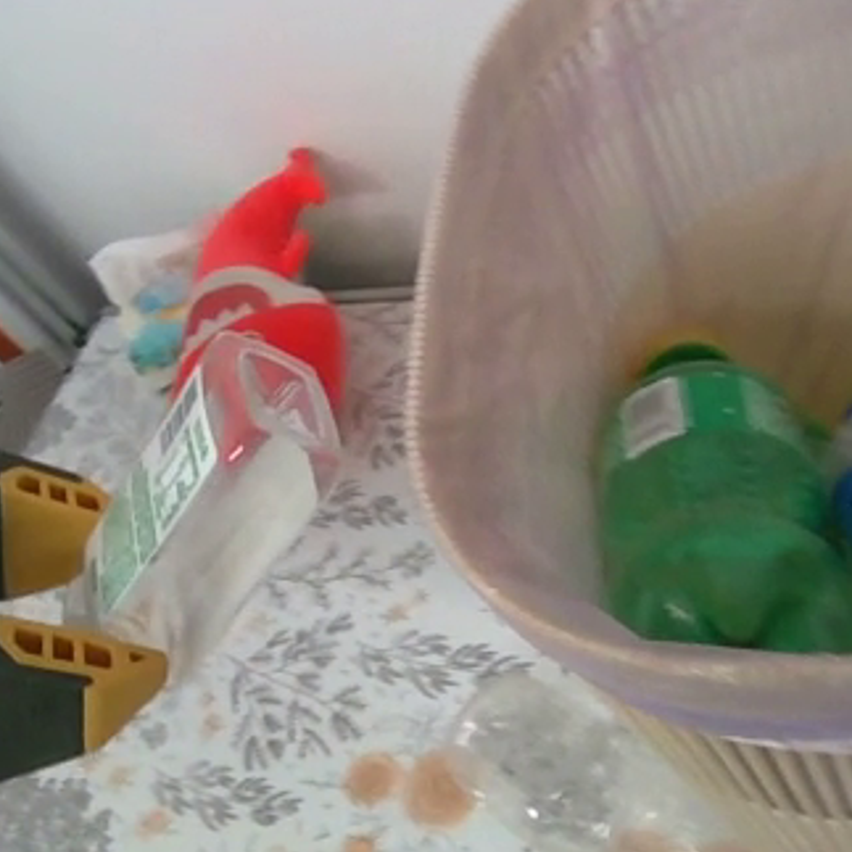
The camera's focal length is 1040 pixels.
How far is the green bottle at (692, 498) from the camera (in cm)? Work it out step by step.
True size ~ 6.0 cm
Opposite edges: (597, 498), (829, 498)
Size in pixels = 829 - 597 = 232 px
Distance = focal length * true size / size in pixels = 1040 * 6.0 / 232 = 26.9 cm
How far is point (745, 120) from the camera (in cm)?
32.9
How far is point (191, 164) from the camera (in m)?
0.787
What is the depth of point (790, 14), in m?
0.303
